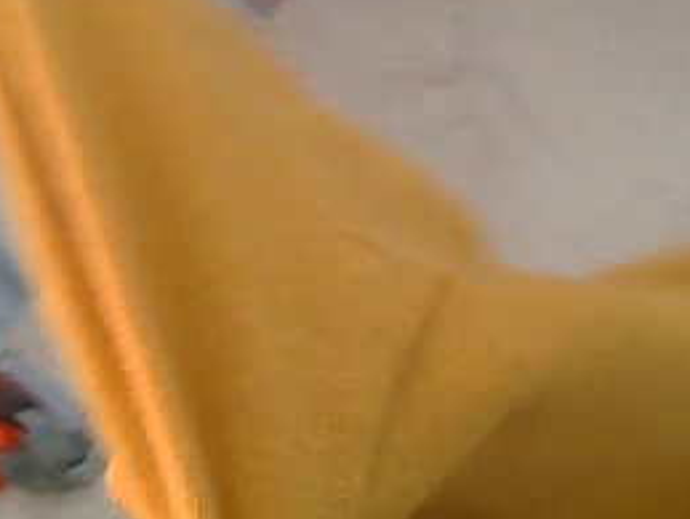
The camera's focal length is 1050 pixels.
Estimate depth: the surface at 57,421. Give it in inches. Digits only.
24.4
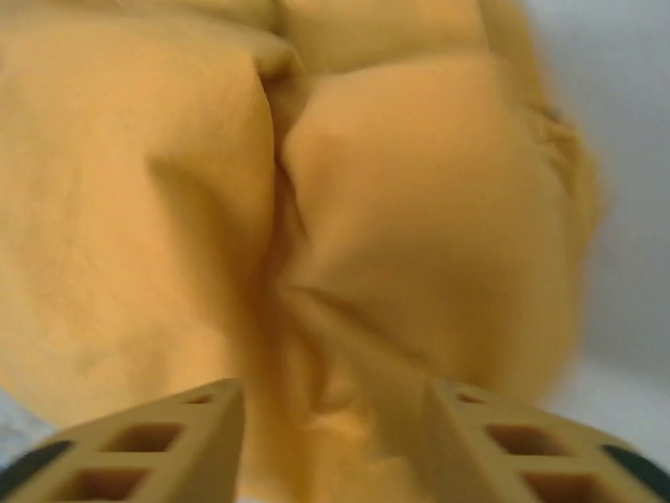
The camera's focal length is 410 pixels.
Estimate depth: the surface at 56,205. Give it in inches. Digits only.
5.1
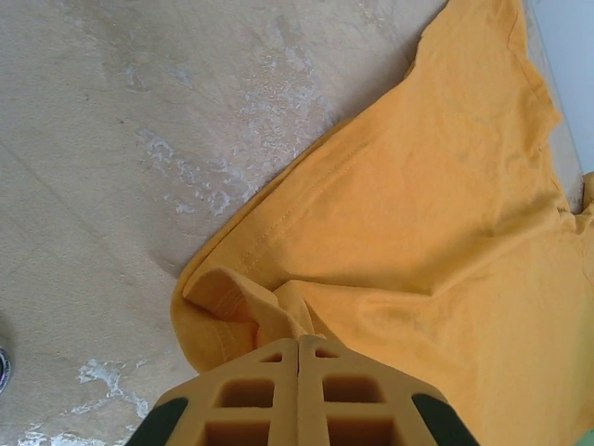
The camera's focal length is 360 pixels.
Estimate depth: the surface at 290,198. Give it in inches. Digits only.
8.1
